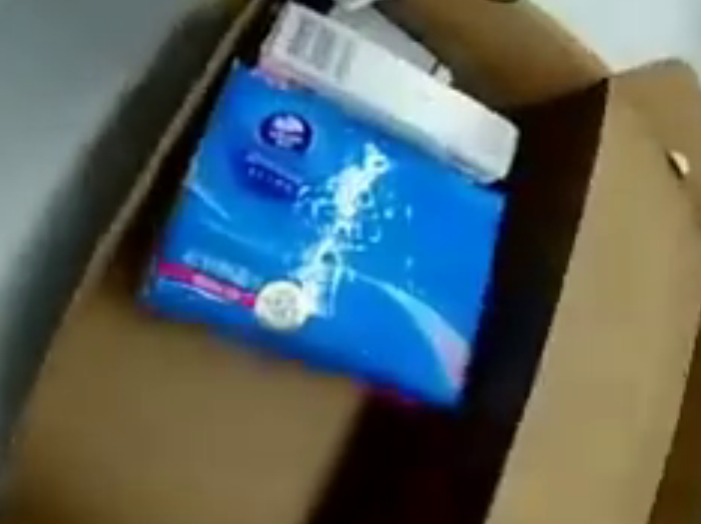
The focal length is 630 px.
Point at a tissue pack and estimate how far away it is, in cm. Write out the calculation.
Pixel: (325, 244)
Edges: (295, 359), (375, 126)
Size in the image = sqrt((375 - 295)^2 + (359 - 126)^2) = 246 px
Real size: about 9.7 cm
Distance from the camera = focal length * real size / size in the image = 630 * 9.7 / 246 = 24.8 cm
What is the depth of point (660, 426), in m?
0.297
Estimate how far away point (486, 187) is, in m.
0.272
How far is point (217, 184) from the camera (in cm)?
21.5
